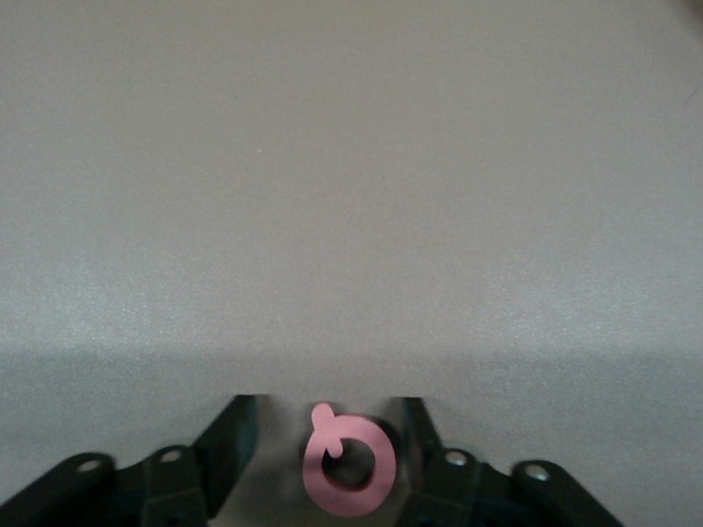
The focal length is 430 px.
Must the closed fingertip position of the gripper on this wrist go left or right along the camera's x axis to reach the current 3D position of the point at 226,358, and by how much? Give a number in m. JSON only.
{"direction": "left", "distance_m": 0.038}

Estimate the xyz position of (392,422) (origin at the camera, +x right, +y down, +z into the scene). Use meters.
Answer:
(0.014, 0.056, 0.155)

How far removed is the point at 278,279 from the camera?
164mm

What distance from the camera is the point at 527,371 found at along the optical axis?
158 millimetres

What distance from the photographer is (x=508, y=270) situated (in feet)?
0.544

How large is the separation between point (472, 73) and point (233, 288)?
0.135 m

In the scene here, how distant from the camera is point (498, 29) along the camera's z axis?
18.7 cm

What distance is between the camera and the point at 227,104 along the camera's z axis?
0.179 m

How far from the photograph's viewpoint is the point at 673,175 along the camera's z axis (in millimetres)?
174

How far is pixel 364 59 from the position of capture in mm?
184

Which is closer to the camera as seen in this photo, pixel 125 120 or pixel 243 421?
pixel 243 421

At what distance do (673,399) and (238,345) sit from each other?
0.163 m

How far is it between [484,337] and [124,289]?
0.457ft

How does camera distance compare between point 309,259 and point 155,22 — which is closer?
point 309,259

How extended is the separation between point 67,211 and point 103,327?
0.050 m

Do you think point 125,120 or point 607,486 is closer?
point 607,486

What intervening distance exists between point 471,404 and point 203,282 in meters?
0.111

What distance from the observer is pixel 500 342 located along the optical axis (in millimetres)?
160

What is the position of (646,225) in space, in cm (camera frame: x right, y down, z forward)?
(11.7, -1.7, 17.0)

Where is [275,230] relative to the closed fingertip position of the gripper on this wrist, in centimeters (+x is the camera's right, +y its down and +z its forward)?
(-2.1, -7.7, 0.4)

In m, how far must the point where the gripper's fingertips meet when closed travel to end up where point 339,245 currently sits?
0.071

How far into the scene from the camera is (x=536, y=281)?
16.5cm

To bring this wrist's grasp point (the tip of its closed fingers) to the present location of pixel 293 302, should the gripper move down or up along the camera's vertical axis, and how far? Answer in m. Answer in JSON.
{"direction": "up", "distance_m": 0.049}

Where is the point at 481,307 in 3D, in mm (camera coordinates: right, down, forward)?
(48, 15, 163)

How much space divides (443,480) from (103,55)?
210 mm
